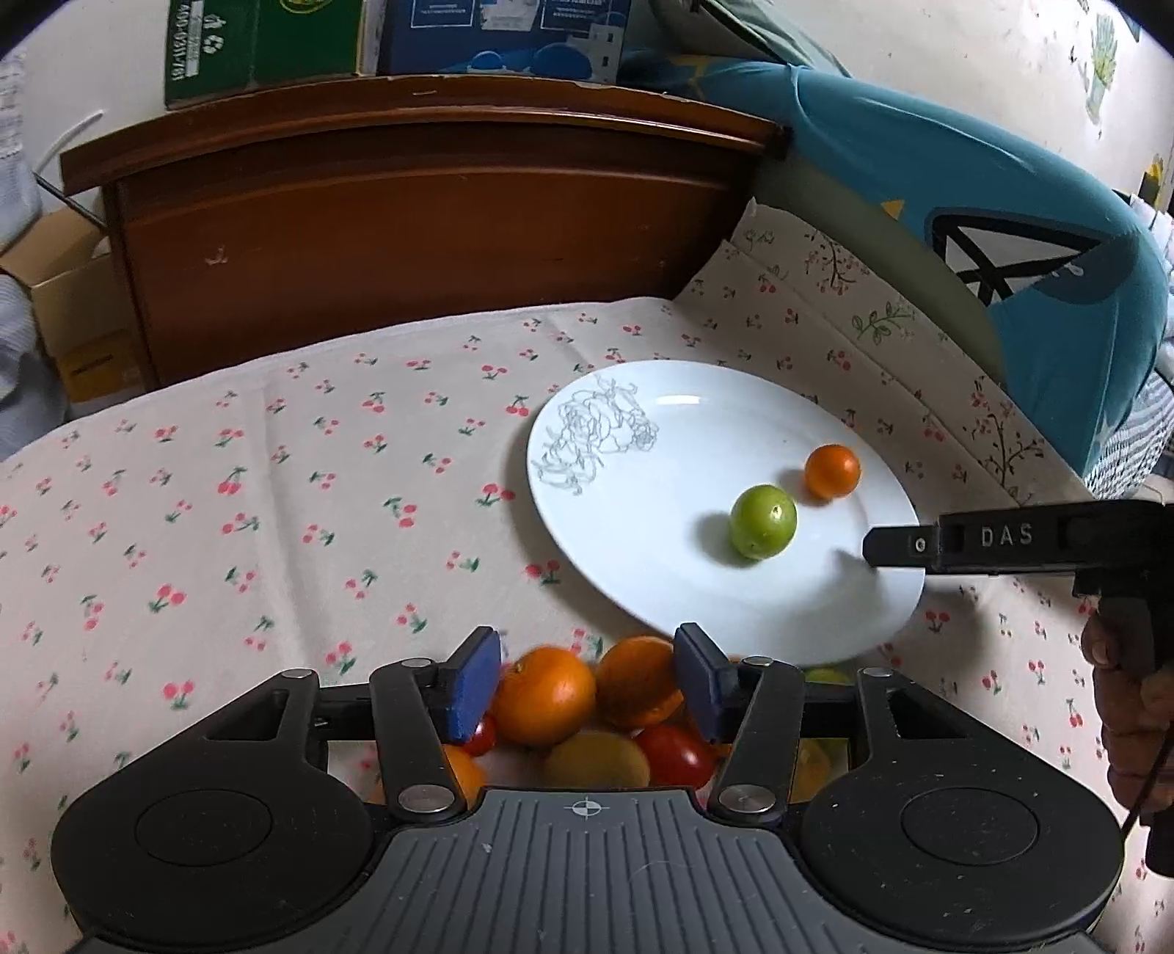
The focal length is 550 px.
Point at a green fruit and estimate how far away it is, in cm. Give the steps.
Position in the image: (763, 521)
Opposite edges: (763, 483), (763, 560)
Size in the image = 560 - 483 = 77 px
Physical size ≈ 3.2 cm
Distance from the camera = focal length * physical size / size in the image = 550 * 3.2 / 77 = 22.9 cm
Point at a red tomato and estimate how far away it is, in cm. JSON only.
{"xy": [676, 756], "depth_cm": 14.6}
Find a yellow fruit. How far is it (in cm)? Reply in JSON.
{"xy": [594, 764], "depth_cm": 13.9}
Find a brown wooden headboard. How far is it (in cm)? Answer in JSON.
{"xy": [412, 219], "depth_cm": 29.4}
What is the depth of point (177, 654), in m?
0.16
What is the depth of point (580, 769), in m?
0.14
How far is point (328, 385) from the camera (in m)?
0.28
